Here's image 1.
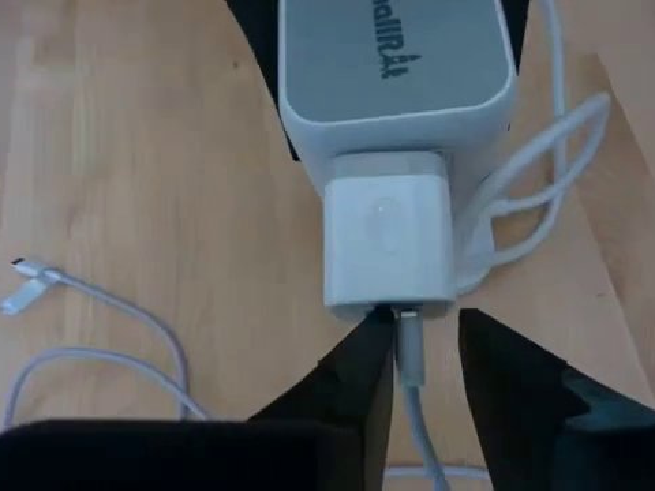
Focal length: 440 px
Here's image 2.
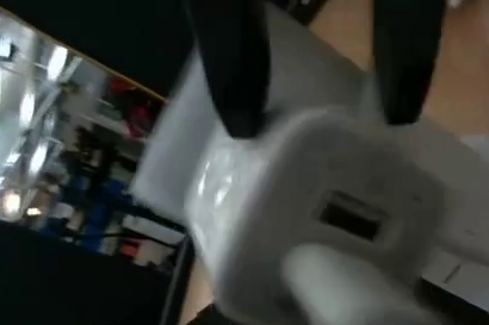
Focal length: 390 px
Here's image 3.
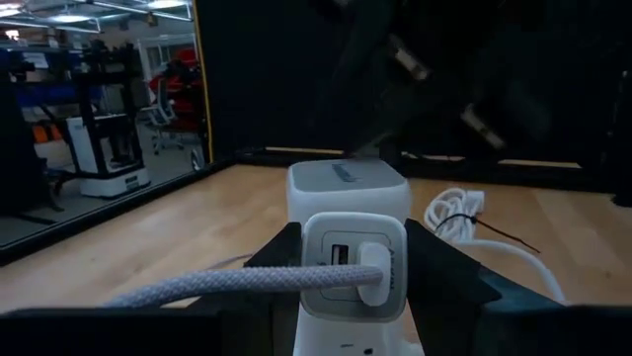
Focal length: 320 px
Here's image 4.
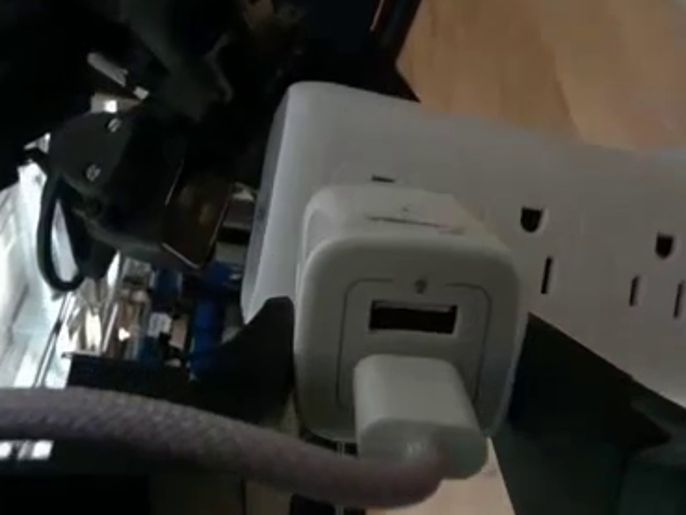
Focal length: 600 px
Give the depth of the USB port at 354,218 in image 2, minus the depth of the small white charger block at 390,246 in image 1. -2.5cm
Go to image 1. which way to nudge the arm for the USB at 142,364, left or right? Left
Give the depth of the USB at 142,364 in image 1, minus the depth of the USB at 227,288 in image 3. 16.3cm
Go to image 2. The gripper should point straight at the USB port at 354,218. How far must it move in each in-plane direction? 0.2cm right, 3.0cm up
